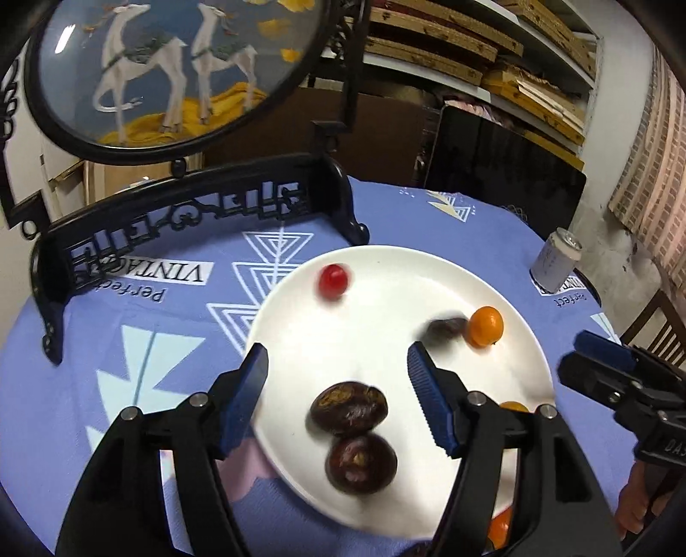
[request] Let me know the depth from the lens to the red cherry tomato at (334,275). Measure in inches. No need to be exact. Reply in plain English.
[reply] In this image, the depth of the red cherry tomato at (334,275) is roughly 9in.
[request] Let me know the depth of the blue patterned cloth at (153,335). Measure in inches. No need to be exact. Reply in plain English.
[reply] In this image, the depth of the blue patterned cloth at (153,335) is roughly 7in.
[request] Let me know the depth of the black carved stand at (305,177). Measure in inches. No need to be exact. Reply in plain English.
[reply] In this image, the depth of the black carved stand at (305,177) is roughly 12in.
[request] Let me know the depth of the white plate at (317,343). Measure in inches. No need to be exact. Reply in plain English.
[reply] In this image, the depth of the white plate at (317,343) is roughly 8in.
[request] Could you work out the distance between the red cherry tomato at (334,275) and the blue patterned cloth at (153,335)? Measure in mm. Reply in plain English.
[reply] Measured point to point, the red cherry tomato at (334,275) and the blue patterned cloth at (153,335) are 168mm apart.
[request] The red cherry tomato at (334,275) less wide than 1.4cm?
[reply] no
